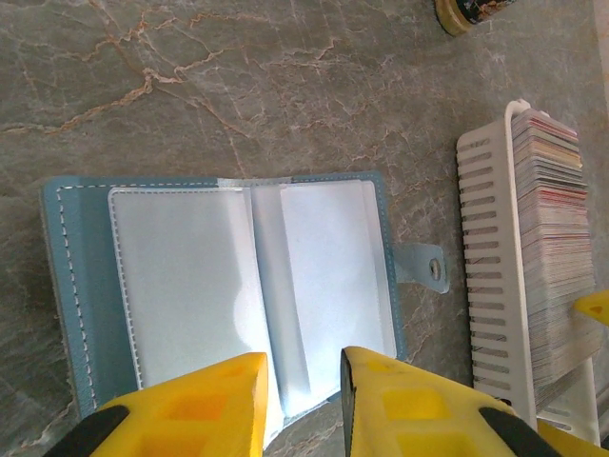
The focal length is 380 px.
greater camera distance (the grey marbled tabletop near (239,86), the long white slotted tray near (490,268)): the long white slotted tray
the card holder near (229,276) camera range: 13.9 cm
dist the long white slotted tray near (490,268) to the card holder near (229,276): 17.6 cm
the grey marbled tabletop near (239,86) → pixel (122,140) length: 5.7 cm
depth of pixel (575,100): 45.5 cm
